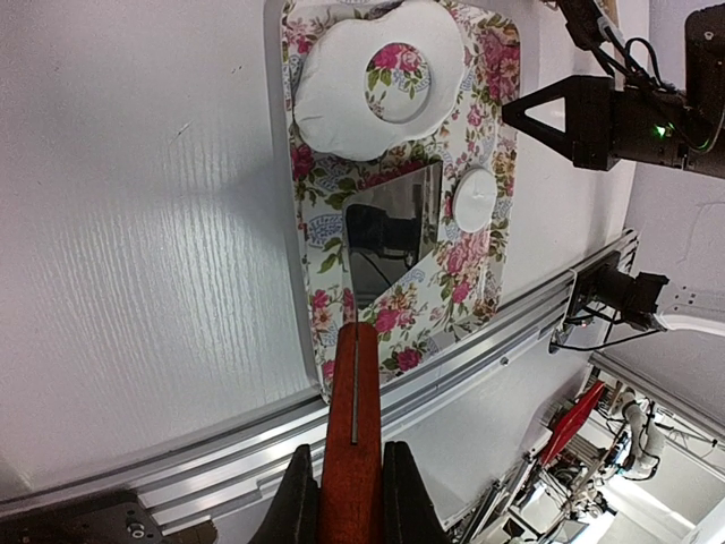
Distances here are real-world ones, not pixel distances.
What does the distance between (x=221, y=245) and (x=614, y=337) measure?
2.721 ft

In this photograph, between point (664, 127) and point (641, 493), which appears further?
point (641, 493)

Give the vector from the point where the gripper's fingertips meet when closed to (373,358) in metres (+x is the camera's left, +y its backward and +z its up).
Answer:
(-0.006, -0.025, 0.023)

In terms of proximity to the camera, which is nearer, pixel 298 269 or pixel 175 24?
pixel 175 24

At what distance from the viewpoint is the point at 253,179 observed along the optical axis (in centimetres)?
20.8

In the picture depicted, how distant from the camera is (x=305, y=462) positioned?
0.256 ft

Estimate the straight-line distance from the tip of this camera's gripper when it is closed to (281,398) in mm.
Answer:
203

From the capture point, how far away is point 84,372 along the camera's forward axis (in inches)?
7.31

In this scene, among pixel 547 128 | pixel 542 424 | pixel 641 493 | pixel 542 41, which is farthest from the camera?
pixel 641 493

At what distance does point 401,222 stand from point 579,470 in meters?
3.340

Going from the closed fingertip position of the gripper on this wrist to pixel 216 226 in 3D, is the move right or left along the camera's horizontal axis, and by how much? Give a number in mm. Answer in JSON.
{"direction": "left", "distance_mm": 76}

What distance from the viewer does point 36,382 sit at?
0.168 meters

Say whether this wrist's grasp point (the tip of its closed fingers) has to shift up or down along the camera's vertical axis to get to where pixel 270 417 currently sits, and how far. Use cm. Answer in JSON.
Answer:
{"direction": "down", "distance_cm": 6.8}

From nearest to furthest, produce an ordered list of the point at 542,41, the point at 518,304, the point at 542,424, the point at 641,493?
the point at 542,41 < the point at 518,304 < the point at 542,424 < the point at 641,493

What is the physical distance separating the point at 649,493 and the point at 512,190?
17.194 feet

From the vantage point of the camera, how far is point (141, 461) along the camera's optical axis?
229 mm

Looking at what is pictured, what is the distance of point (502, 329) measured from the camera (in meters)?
0.423

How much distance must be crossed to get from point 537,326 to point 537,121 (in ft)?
0.991

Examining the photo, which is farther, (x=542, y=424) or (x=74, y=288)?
(x=542, y=424)

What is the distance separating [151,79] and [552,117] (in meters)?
0.364

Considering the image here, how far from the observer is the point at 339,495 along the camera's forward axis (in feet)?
0.227

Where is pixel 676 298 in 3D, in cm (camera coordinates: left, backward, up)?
(-46.6, -41.8, -4.8)

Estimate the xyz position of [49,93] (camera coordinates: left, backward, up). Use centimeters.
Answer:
(14.2, -12.9, 8.0)

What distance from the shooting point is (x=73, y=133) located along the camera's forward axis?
0.471 ft

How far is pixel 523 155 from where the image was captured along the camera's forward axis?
1.134 feet

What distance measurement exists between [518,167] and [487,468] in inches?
22.05

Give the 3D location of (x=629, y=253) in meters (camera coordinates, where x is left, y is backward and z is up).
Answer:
(-0.563, -0.648, 0.025)
